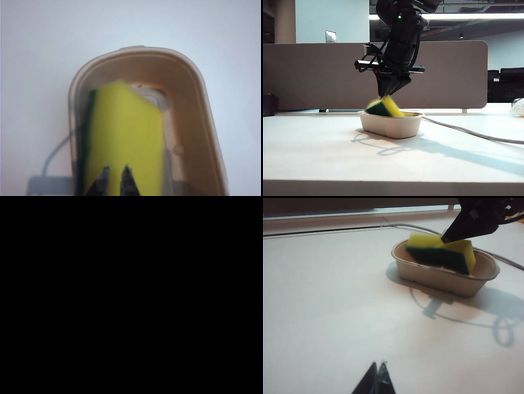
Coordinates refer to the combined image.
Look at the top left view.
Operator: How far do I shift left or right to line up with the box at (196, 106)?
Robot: 6.3 cm right.
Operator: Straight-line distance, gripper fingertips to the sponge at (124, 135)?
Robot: 4.7 cm.
